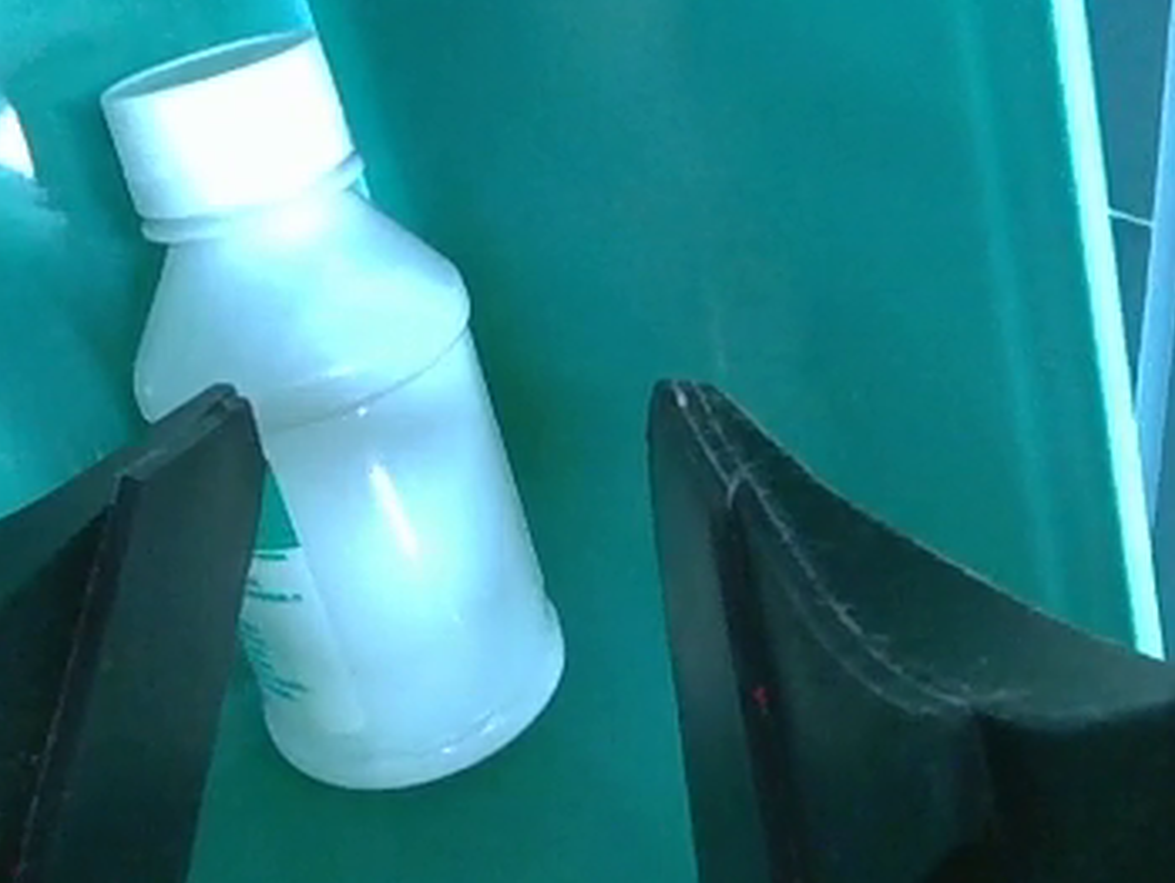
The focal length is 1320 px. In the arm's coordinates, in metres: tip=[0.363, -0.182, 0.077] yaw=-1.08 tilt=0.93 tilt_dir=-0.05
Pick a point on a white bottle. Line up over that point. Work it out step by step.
White bottle: pixel (404, 642)
Going straight down, the gripper lands at: (377, 385)
Offset right in the image ≈ 0.005 m
Offset up in the image ≈ -0.035 m
Image right, in the arm's axes = (cos(yaw), sin(yaw)) = (cos(-1.08), sin(-1.08)) = (0.471, -0.882)
Image up, in the arm's axes = (-sin(yaw), cos(yaw)) = (0.882, 0.471)
Move = offset right * image right + offset up * image up = 0.005 * (0.471, -0.882) + (-0.035) * (0.882, 0.471) = (-0.029, -0.021) m
Target = tip + move = (0.363, -0.182) + (-0.029, -0.021) = (0.334, -0.203) m
Distance to move = sqrt((-0.029)^2 + (-0.021)^2) = 0.036 m
Lined up before the move (within 0.02 m)? 0.036 >= 0.02, so no
